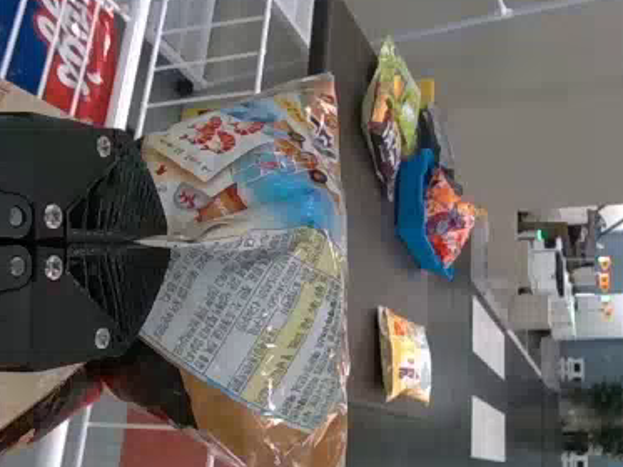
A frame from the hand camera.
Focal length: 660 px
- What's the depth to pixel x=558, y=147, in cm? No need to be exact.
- roughly 184cm
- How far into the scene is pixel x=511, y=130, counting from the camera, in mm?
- roughly 1780mm
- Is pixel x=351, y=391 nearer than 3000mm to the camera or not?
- yes
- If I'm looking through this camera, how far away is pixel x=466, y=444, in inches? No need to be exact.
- roughly 221in
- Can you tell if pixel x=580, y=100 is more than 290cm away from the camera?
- no
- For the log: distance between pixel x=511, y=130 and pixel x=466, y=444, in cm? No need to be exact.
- roughly 445cm
